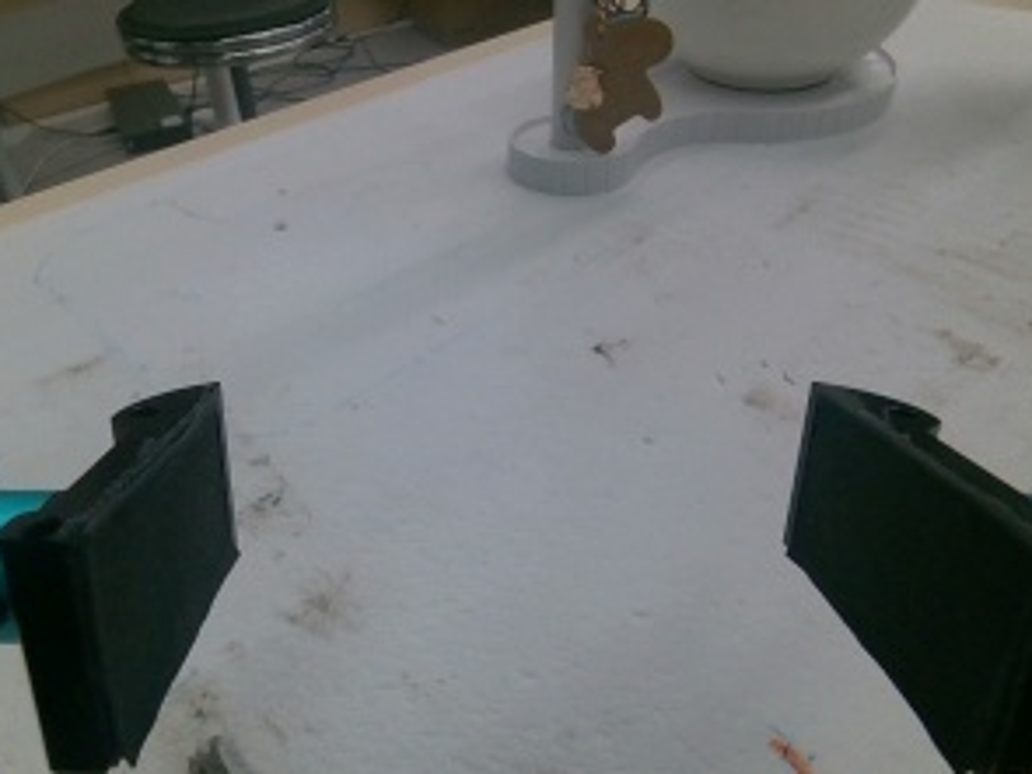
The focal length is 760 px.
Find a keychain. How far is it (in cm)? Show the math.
Pixel: (627, 40)
Edges: (576, 68), (648, 81)
Span in the image = √((648 - 576)² + (81 - 68)²) = 73 px
Physical span ≈ 3.1 cm
Depth = focal length × physical span / span in the image = 760 × 3.1 / 73 = 32.3 cm
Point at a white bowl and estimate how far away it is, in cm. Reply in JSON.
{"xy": [767, 43], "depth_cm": 35.1}
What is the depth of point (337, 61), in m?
2.311
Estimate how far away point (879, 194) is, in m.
0.329
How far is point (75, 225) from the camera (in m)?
0.339
